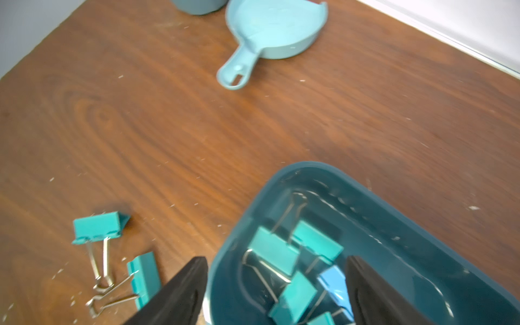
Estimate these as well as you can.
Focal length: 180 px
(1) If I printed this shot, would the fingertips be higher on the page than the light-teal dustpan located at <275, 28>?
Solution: No.
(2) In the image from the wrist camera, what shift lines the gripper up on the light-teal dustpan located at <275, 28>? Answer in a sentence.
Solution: The move is 0.5 inches to the right and 5.4 inches up.
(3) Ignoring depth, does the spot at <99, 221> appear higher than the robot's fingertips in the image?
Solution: Yes.
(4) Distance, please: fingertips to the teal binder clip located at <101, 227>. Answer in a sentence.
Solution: That's about 9.0 inches.
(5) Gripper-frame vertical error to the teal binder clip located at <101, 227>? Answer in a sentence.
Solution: In gripper coordinates, the vertical correction needed to align with the teal binder clip located at <101, 227> is 2.8 inches down.
